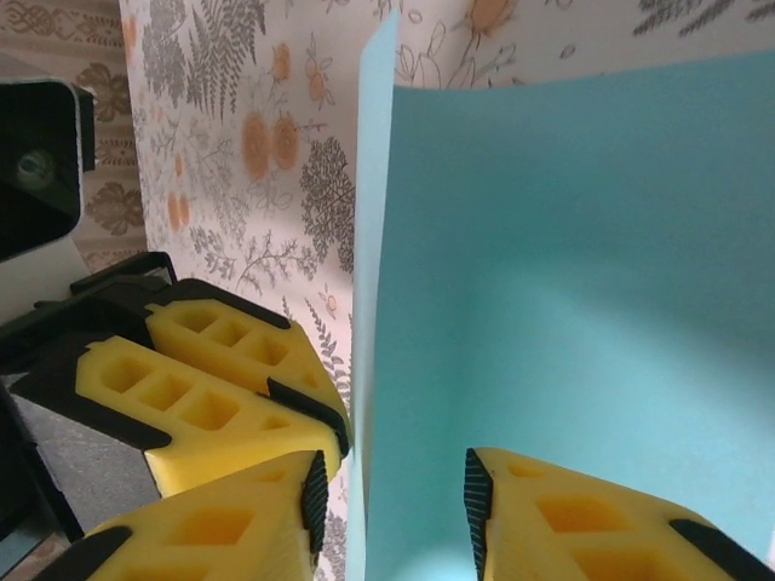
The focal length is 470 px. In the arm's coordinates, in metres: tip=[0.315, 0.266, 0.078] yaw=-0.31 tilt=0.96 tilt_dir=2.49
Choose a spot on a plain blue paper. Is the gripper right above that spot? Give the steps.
Plain blue paper: at (577, 305)
Where the gripper would land: (582, 392)
Gap right in the image: about -0.003 m
Gap up in the image: about 0.024 m
Image right, in the arm's axes = (cos(yaw), sin(yaw)) = (cos(-0.31), sin(-0.31)) = (0.952, -0.305)
Image up, in the arm's axes = (-sin(yaw), cos(yaw)) = (0.305, 0.952)
Move = gap right * image right + gap up * image up = -0.003 * (0.952, -0.305) + 0.024 * (0.305, 0.952) = (0.004, 0.024) m
New position = tip + move = (0.315, 0.266) + (0.004, 0.024) = (0.319, 0.290) m
Length of the move = sqrt(0.004^2 + 0.024^2) = 0.024 m
Lined up (within 0.02 m)? 0.024 >= 0.02, so no
